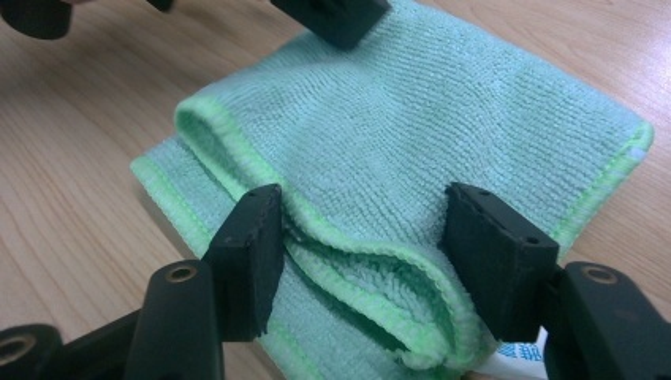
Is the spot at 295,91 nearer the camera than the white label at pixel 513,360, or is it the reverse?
The white label at pixel 513,360
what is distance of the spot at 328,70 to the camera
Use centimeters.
Around 13 cm
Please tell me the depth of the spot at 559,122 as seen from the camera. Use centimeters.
Around 9 cm
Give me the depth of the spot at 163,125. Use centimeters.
Around 15 cm
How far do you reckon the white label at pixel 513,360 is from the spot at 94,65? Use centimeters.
Around 21 cm
